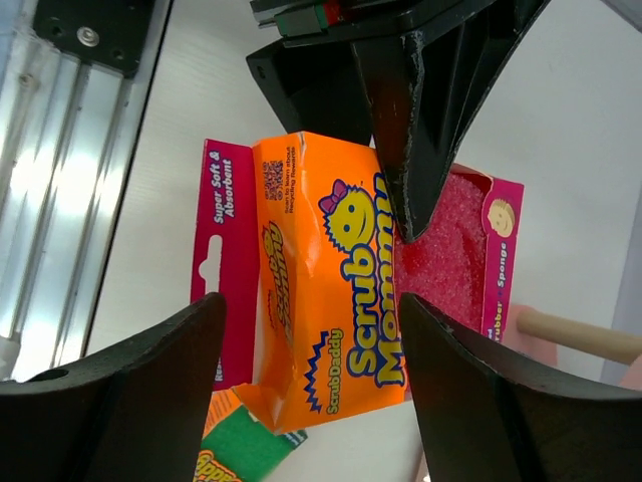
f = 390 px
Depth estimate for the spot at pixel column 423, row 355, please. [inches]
4 in

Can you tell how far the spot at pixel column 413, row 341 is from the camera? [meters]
0.12 m

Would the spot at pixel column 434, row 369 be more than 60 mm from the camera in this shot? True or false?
true

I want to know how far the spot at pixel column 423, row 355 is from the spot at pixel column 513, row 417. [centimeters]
5 cm

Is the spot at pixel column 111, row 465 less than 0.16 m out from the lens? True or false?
true

